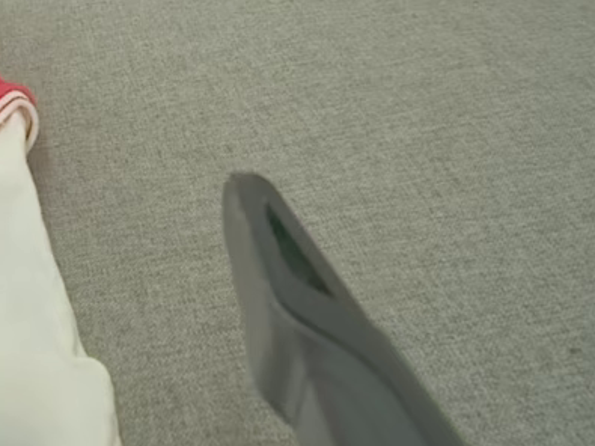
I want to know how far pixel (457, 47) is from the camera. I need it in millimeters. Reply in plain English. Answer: Pixel (457, 47) is at a depth of 278 mm.
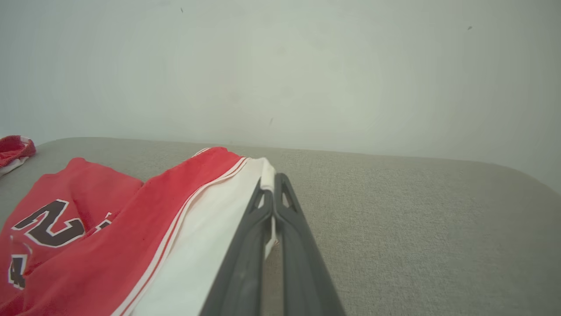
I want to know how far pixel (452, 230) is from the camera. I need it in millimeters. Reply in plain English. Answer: Pixel (452, 230) is at a depth of 226 mm.
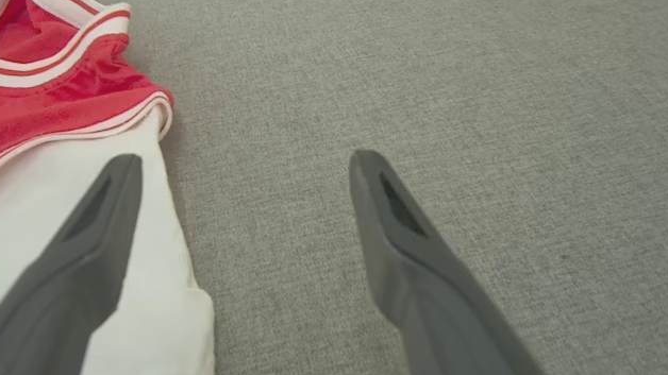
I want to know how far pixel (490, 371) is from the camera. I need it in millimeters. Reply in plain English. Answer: Pixel (490, 371) is at a depth of 72 mm.
